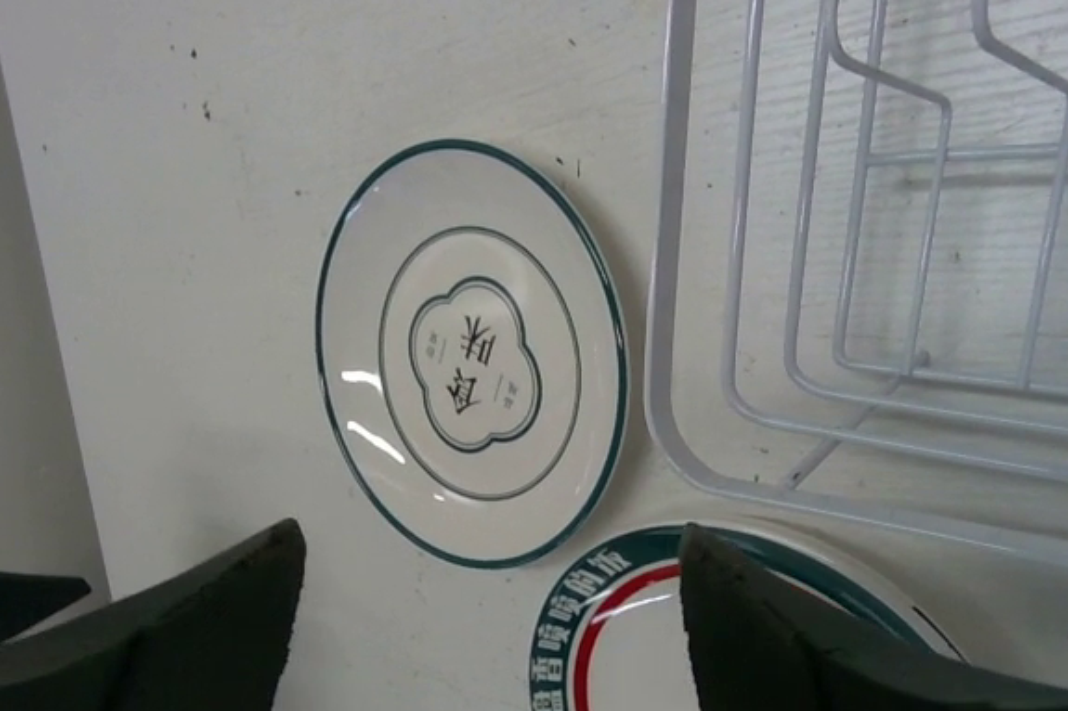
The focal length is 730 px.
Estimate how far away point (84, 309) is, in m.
0.662
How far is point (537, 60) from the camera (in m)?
0.305
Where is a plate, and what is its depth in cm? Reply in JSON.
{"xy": [472, 348], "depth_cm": 35.8}
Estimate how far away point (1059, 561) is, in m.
0.221
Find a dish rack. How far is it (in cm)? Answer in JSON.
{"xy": [1016, 418], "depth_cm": 22.1}
